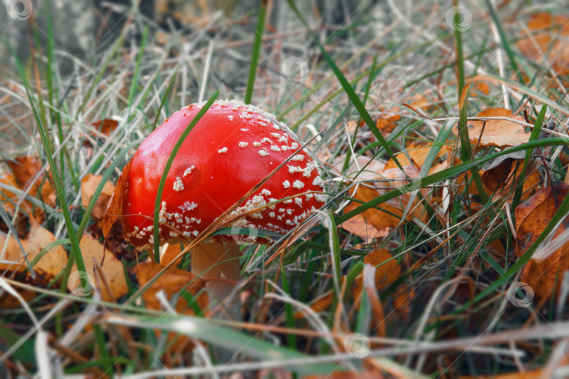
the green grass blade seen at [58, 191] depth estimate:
9.6 inches
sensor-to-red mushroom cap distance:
9.7 inches
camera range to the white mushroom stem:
11.4 inches
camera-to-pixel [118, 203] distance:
10.3 inches
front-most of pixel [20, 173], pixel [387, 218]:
Pixel [387, 218]
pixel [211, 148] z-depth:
9.9 inches
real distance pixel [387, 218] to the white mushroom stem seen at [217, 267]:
3.5 inches
